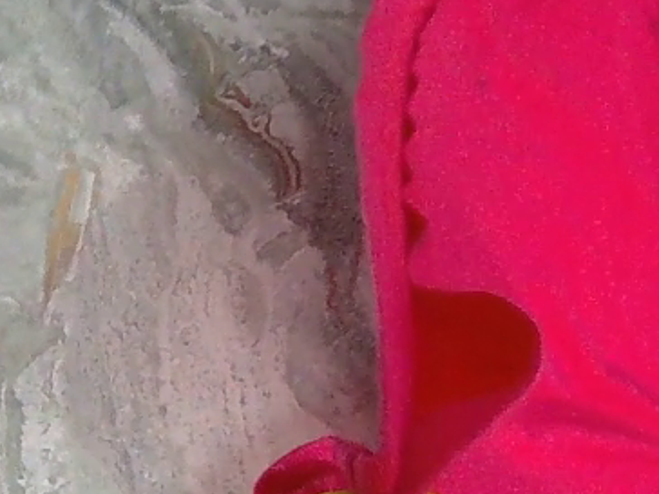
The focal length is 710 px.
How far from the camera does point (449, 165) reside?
329 millimetres

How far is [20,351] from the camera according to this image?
252 mm

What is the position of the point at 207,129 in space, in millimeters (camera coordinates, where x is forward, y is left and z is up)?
(285, 48, 46)

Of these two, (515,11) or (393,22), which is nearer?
(393,22)

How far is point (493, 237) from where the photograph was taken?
33.9 centimetres

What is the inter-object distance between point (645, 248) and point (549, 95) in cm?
10.8

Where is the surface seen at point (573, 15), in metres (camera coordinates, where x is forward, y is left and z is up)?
(0.369, -0.128, 0.121)

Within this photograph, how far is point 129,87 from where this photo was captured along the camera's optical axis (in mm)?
271

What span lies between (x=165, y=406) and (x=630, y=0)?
0.325 meters

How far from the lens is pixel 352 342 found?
313 millimetres

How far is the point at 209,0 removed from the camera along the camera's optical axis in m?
0.286

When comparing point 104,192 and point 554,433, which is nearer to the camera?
point 104,192

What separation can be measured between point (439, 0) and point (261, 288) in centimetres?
15.6

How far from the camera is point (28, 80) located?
255mm

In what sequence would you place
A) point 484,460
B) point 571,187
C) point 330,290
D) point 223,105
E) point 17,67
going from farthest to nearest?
point 571,187 → point 484,460 → point 330,290 → point 223,105 → point 17,67

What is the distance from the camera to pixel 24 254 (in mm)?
253

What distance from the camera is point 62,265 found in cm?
25.9

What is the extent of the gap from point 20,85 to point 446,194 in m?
0.180

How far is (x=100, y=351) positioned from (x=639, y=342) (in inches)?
11.36

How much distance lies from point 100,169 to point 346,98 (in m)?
0.110

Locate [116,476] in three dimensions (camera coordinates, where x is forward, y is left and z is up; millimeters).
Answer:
(266, 79, -86)

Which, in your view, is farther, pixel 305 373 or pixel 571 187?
pixel 571 187

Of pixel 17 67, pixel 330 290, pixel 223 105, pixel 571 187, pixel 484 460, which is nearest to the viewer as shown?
pixel 17 67
